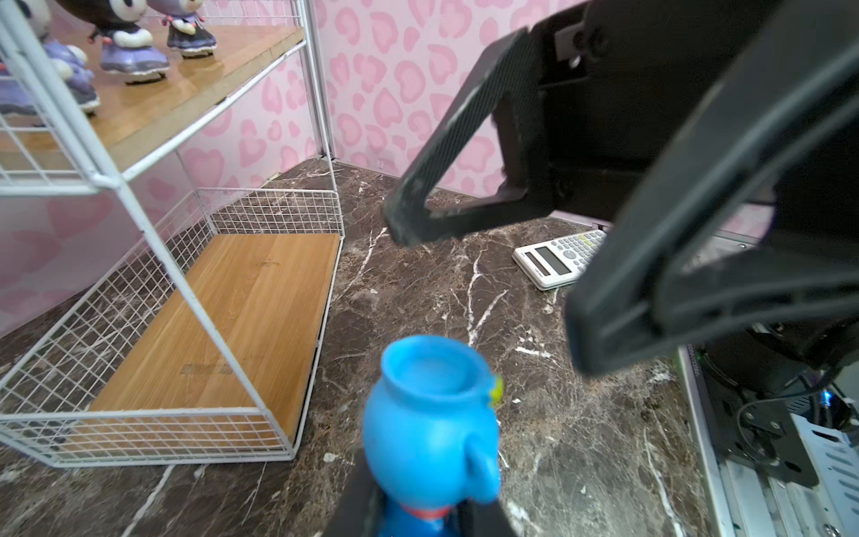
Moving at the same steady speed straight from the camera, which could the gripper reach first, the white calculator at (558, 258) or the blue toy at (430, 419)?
the blue toy
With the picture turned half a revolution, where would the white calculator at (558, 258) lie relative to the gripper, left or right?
left
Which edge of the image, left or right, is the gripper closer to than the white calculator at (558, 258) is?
left
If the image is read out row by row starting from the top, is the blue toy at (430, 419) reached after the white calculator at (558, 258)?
yes
